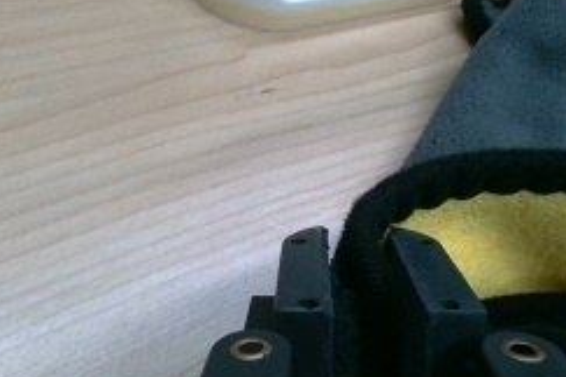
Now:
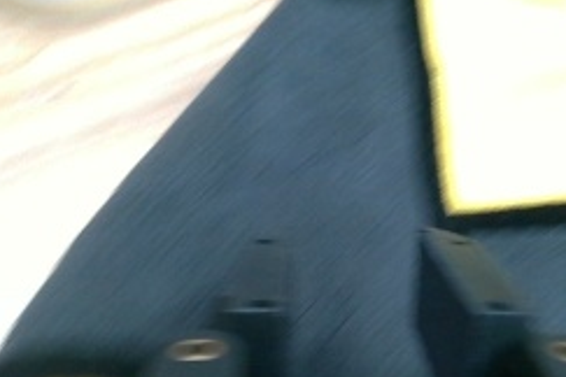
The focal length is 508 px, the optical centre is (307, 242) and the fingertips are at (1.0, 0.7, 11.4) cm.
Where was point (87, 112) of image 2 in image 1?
[287, 113]
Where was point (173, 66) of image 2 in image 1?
[356, 85]
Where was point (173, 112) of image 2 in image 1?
[357, 126]
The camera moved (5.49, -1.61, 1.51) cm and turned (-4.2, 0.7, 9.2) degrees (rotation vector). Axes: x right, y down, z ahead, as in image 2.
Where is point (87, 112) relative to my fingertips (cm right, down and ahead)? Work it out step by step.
Same point in image 1: (287, 113)
Lens distortion: small
Corrected for the turn = (287, 113) rotated by (4.2, -0.7, -9.2) degrees = (256, 78)
Parallax in x = 256 - 87 = 169 px
Pixels from centre = 256 - 307 = -51 px
Depth = (focal length * move right - pixels from centre * move ahead) / parallax = (508 * 5.49 - (-51) * 1.51) / 169 = (2788.92 - (-77.01)) / 169 = 2865.93 / 169 = 17.0 cm
Right of the camera = (x - centre x) * depth / focal length = (87 - 307) * 17.0 / 508 = -7.4 cm
Down from the camera = (y - centre y) * depth / focal length = (112 - 242) * 17.0 / 508 = -4.4 cm
From the fingertips = (right, down, depth) - fingertips = (-7.4, -4.4, 17.0) - (1.0, 0.7, 11.4) = (-8.4, -5.1, 5.6) cm
Between the fingers? no
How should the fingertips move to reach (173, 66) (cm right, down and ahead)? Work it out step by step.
Same point in image 1: (356, 85)
Lens distortion: small
Corrected for the turn = (356, 85) rotated by (4.2, -0.7, -9.2) degrees = (322, 38)
Parallax in x = 322 - 173 = 149 px
Pixels from centre = 322 - 307 = 15 px
Depth = (focal length * move right - pixels from centre * move ahead) / parallax = (508 * 5.49 - 15 * 1.51) / 149 = (2788.92 - 22.65) / 149 = 2766.27 / 149 = 18.6 cm
Right of the camera = (x - centre x) * depth / focal length = (173 - 307) * 18.6 / 508 = -4.9 cm
Down from the camera = (y - centre y) * depth / focal length = (66 - 242) * 18.6 / 508 = -6.4 cm
From the fingertips = (right, down, depth) - fingertips = (-4.9, -6.4, 18.6) - (1.0, 0.7, 11.4) = (-5.9, -7.1, 7.2) cm
Between the fingers? no
